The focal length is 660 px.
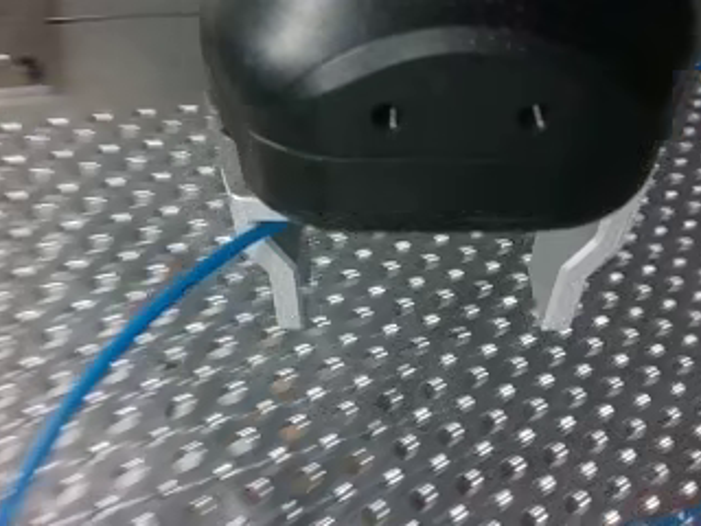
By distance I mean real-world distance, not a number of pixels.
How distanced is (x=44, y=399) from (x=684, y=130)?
1.199 ft

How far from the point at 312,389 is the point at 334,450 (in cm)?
2.6

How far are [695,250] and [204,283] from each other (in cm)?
24.8

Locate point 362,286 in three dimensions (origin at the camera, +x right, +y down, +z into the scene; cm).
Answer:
(0.5, 1.0, 29.8)

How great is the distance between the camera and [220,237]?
299mm

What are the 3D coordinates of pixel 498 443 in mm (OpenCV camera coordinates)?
(60, 74, 268)

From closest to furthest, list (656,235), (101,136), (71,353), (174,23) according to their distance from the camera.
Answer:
(71,353) < (101,136) < (656,235) < (174,23)

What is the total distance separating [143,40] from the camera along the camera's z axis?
1.170ft

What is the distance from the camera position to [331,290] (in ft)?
0.96

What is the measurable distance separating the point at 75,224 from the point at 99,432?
9.4 cm

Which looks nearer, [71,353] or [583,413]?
[71,353]

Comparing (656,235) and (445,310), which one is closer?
(445,310)

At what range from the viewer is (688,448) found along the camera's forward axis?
281 mm

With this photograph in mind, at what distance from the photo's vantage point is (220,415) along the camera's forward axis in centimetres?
25.6

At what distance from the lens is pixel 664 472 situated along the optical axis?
10.75 inches

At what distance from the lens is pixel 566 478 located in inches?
10.41

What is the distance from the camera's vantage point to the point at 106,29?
356 millimetres

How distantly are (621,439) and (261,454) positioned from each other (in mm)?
151

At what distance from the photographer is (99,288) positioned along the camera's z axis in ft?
0.91

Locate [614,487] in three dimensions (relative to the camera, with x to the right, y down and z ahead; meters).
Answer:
(0.107, 0.091, 0.266)

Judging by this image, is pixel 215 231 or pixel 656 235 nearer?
pixel 215 231

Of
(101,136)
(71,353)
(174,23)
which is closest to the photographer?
(71,353)
